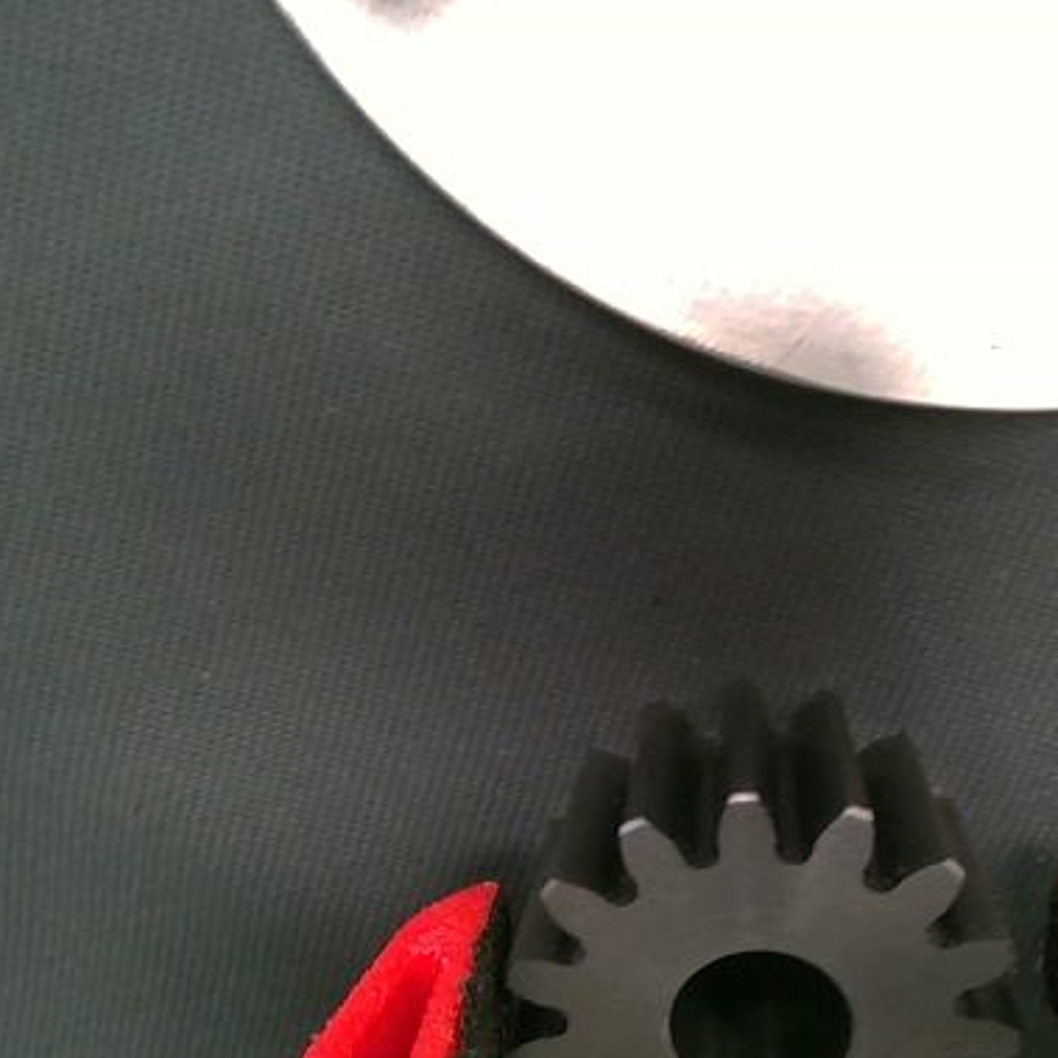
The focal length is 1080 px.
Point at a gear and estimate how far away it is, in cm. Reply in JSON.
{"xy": [774, 1006], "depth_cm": 9.4}
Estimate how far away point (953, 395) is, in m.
0.090
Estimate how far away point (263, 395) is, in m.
0.099
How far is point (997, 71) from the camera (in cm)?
8.2
